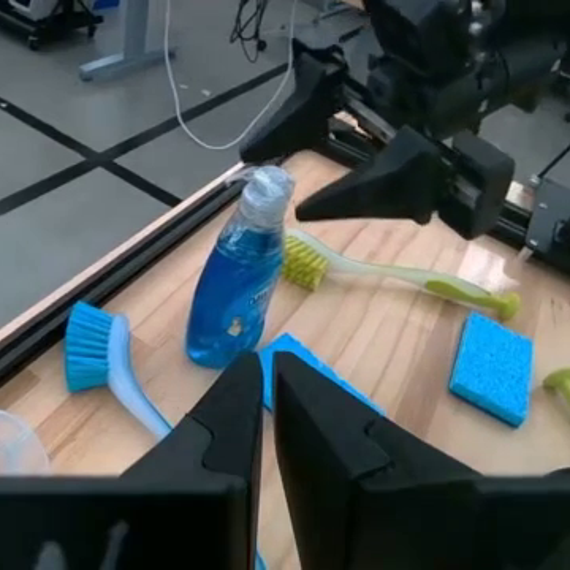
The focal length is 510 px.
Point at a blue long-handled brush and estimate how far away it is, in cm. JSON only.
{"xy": [97, 338], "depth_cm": 36.9}
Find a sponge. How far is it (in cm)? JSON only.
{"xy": [491, 374], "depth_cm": 44.5}
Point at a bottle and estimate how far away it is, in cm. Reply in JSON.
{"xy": [244, 260], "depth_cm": 33.9}
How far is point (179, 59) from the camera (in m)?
2.993
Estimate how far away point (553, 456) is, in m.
0.413
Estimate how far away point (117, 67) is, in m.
2.699
